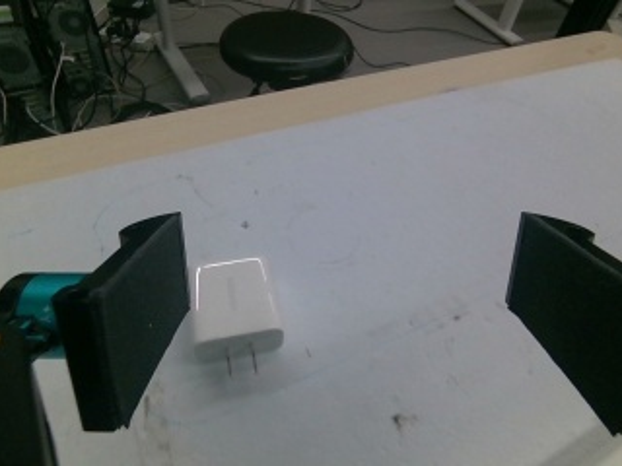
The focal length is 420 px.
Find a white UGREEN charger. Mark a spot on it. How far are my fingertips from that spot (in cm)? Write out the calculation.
Where the fingertips would meet: pixel (347, 260), depth ≈ 11.4 cm
White UGREEN charger: pixel (238, 327), depth ≈ 21.2 cm
Forward = object depth − fingertip depth = 21.2 − 11.4 = 9.8 cm
Right of the fingertips ≈ -4.6 cm
Down from the fingertips ≈ 4.0 cm
Straight-line distance = √(forward² + right² + down²) = √(9.8² + (-4.6)² + 4.0²) = 11.5 cm
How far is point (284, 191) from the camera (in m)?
0.32
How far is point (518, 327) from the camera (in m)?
0.26
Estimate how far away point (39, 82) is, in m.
1.20
